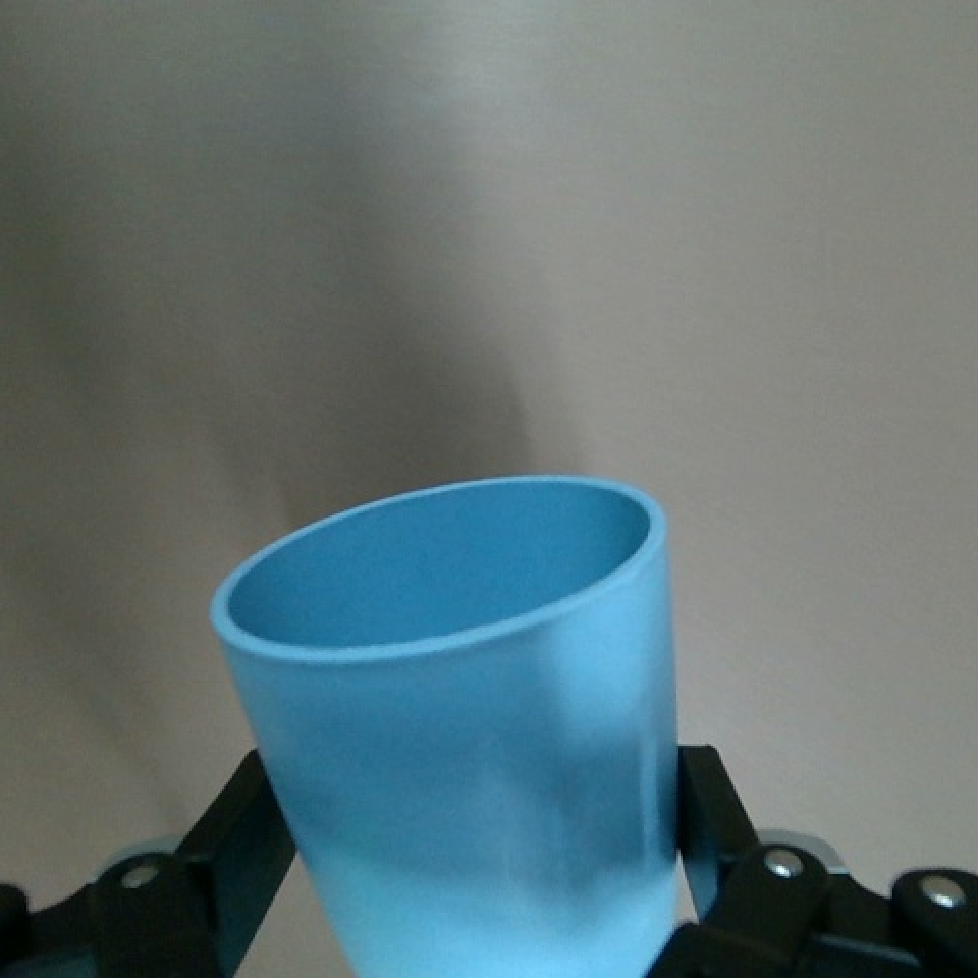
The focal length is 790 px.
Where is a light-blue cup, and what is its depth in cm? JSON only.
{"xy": [449, 653], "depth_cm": 10.8}
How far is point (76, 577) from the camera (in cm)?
22.5
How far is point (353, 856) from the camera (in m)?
0.123
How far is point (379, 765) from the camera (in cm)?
11.4
